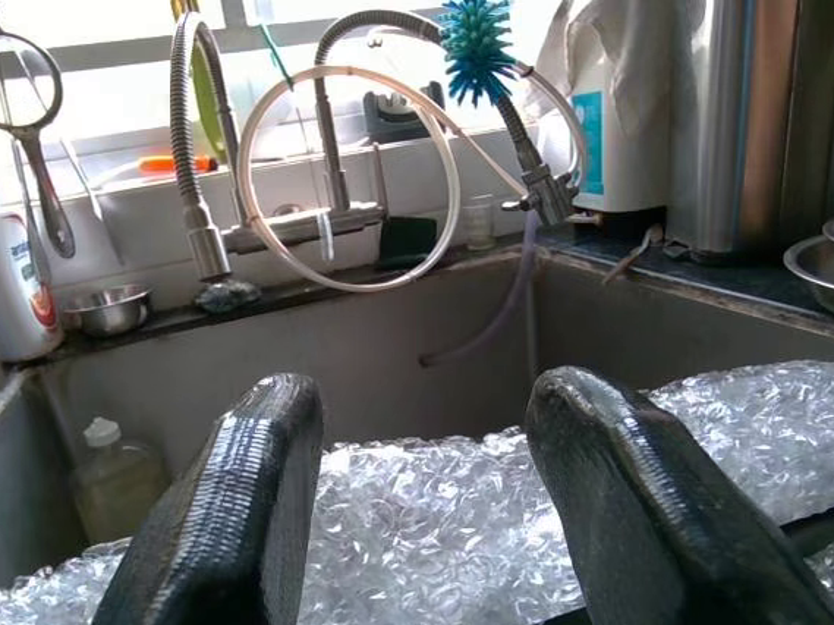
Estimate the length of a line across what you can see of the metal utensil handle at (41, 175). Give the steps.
Physical span ≈ 11.9 cm
Edge pixels: (28, 131), (67, 257)
Apparent span = sqrt((67 - 28)^2 + (257 - 131)^2) = 132 px
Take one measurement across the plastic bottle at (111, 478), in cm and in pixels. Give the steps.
Physical span ≈ 8.4 cm
Edge pixels: (82, 519), (137, 443)
Apparent span = sqrt((137 - 82)^2 + (519 - 443)^2) = 94 px
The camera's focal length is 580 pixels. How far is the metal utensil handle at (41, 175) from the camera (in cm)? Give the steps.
Depth = focal length * physical span / apparent span = 580 * 11.9 / 132 = 52.3 cm
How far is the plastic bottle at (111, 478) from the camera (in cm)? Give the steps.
Depth = focal length * physical span / apparent span = 580 * 8.4 / 94 = 51.8 cm
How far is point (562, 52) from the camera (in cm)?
59.9
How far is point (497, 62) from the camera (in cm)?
46.4
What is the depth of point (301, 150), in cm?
64.0
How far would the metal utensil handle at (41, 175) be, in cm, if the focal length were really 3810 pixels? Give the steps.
Depth = focal length * physical span / apparent span = 3810 * 11.9 / 132 = 343.5 cm
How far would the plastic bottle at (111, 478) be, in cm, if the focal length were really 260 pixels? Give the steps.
Depth = focal length * physical span / apparent span = 260 * 8.4 / 94 = 23.2 cm
